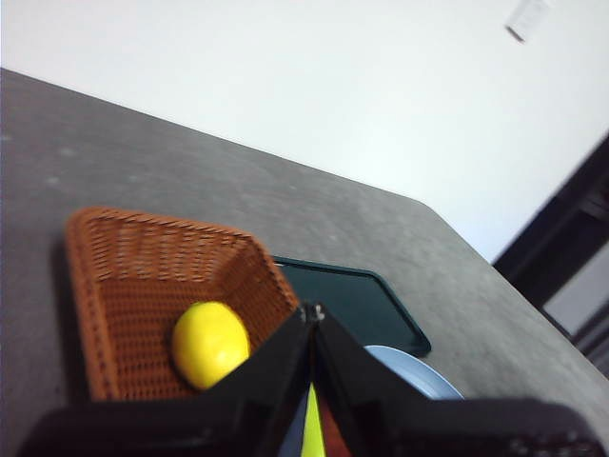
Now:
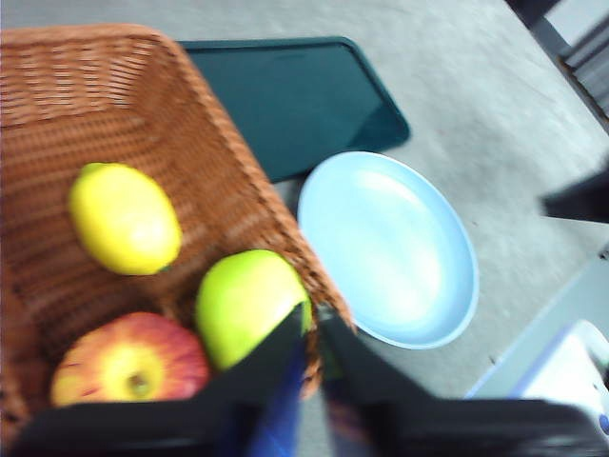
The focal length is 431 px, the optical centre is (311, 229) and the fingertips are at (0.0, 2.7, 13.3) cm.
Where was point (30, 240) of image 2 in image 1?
[136, 355]
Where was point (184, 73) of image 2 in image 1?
[266, 261]
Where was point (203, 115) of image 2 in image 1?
[275, 289]
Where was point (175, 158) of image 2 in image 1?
[246, 321]
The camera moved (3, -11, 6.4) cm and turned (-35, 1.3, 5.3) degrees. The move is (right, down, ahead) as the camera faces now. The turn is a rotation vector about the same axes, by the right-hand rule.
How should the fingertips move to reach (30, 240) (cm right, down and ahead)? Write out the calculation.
In image 1: (136, 355)
Lens distortion: small
With the camera's turn undone = (136, 355) rotated by (35, -1.3, -5.3) degrees = (124, 100)
Shift in y = 100 - 240 = -140 px
Pixels from centre = 100 - 229 = -129 px
Depth = (focal length * move down - pixels from centre * move ahead) / shift = (431 * (-11) - (-129) * 6.4) / (-140) = (-4741 - (-825.6)) / (-140) = -3915.4 / (-140) = 28.0 cm
Right of the camera ~ -18.1 cm
Down from the camera ~ 0.7 cm
Offset = (right, down, depth) - fingertips = (-18.1, 0.7, 28.0) - (0.0, 2.7, 13.3) = (-18.1, -2.0, 14.7) cm
Would closing now pinch that exact spot? no
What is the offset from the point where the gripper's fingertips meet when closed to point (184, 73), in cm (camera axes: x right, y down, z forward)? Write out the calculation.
In image 1: (266, 261)
Lens distortion: small
With the camera's turn undone = (266, 261) rotated by (35, -1.3, -5.3) degrees = (238, -22)
Shift in y = -22 - 73 = -95 px
Pixels from centre = -22 - 229 = -251 px
Depth = (focal length * move down - pixels from centre * move ahead) / shift = (431 * (-11) - (-251) * 6.4) / (-95) = (-4741 - (-1606.4)) / (-95) = -3134.6 / (-95) = 33.0 cm
Right of the camera = (x - centre x) * depth / focal length = (184 - 311) * 33.0 / 431 = -9.7 cm
Down from the camera = (y - centre y) * depth / focal length = (73 - 229) * 33.0 / 431 = -11.9 cm
Offset = (right, down, depth) - fingertips = (-9.7, -11.9, 33.0) - (0.0, 2.7, 13.3) = (-9.7, -14.6, 19.7) cm
Would closing now pinch that exact spot? no
